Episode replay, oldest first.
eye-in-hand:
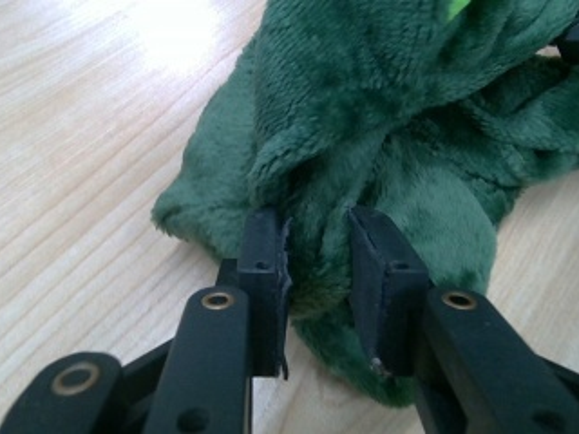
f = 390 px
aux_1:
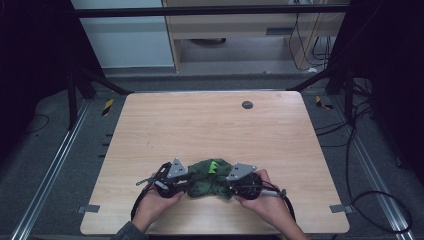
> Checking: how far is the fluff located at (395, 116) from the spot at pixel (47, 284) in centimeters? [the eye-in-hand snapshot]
Roughly 13.7 centimeters
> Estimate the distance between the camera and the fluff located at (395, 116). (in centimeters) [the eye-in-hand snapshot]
Roughly 9.9 centimeters
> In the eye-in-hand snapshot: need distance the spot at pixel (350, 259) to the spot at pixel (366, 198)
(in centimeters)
Roughly 2.5 centimeters
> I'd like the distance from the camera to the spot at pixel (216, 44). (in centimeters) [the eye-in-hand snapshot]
Roughly 20.6 centimeters
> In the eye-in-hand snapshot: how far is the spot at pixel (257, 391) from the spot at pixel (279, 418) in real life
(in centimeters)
Roughly 1.1 centimeters
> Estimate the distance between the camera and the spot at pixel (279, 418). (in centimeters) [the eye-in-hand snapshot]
Roughly 12.5 centimeters
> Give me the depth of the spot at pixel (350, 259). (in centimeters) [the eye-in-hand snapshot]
Roughly 9.2 centimeters
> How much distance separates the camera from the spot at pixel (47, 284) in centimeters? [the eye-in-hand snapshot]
Roughly 14.5 centimeters
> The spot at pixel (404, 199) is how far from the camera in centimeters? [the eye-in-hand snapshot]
Roughly 11.4 centimeters
